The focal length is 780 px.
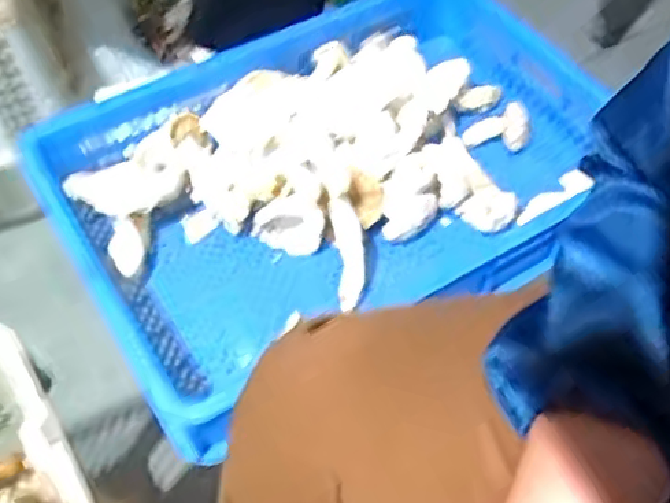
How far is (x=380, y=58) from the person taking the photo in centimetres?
99.9

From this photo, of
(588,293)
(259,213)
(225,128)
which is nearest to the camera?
(588,293)

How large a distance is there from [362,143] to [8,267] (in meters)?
0.538

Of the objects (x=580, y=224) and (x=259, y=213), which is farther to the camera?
(x=259, y=213)

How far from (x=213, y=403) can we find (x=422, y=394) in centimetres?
28.7

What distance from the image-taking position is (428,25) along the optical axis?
101.9 cm

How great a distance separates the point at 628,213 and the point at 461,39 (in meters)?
0.721

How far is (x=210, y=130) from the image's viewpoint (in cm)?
93.7

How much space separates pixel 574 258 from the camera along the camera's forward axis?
378mm

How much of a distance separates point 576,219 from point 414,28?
0.685 m

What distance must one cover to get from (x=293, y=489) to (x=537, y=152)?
623 mm

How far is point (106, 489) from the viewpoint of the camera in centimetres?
88.6

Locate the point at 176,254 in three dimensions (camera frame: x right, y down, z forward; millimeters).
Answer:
(-173, 3, 865)

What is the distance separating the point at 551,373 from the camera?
344mm

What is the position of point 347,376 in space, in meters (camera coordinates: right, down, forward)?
(0.007, 0.067, 0.419)

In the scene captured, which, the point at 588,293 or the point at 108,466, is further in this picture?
the point at 108,466

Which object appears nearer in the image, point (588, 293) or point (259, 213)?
point (588, 293)

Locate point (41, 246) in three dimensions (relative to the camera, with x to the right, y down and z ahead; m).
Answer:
(-0.403, -0.007, 1.102)

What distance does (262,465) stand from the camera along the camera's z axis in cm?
41.7

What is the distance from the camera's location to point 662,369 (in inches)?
12.45

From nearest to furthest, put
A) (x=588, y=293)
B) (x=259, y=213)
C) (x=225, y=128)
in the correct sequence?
(x=588, y=293)
(x=259, y=213)
(x=225, y=128)

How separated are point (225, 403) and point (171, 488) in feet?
0.965

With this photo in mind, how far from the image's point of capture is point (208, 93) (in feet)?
3.060
